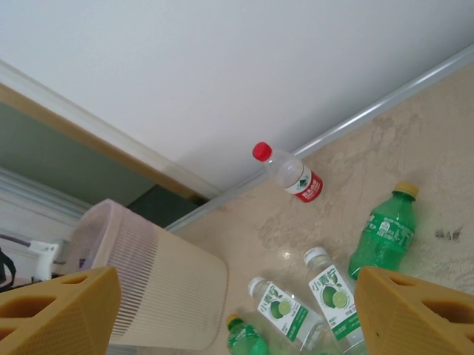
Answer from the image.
**Quick check: width of the red-capped bottle @ (289, 171)?**
Roughly 0.057 m

**Could you estimate how far the cap @ (262, 151) is from the camera?**
Roughly 0.494 m

